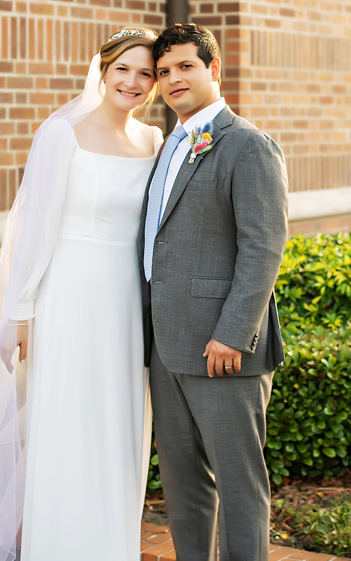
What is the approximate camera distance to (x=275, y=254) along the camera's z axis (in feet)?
11.9

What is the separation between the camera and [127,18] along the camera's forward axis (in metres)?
7.16

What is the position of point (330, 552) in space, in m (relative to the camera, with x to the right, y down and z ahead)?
(0.66, 1.16, 4.53)

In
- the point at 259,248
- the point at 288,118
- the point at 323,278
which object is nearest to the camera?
the point at 259,248

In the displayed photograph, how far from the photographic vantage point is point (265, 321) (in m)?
3.76

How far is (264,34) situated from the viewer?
754 centimetres

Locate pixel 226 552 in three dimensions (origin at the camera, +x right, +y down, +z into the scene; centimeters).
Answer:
(18, 98, 384)

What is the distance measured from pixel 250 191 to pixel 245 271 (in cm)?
27

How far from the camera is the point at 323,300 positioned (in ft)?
21.1

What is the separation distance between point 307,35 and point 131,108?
455cm

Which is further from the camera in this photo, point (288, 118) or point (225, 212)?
point (288, 118)

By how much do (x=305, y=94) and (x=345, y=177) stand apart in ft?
3.12

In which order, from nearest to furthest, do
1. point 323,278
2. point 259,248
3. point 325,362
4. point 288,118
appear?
1. point 259,248
2. point 325,362
3. point 323,278
4. point 288,118

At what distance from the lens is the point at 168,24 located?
24.6 feet

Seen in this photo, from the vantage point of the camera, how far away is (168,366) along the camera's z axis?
148 inches

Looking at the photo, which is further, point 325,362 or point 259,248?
point 325,362

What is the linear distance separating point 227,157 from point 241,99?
3.77m

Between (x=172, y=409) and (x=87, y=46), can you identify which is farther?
(x=87, y=46)

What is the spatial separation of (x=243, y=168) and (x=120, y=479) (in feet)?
3.88

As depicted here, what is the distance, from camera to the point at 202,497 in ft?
13.1

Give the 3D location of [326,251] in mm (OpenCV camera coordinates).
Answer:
(978, -185, 6878)

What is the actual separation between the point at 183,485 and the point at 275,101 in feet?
14.3

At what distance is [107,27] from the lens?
23.1ft
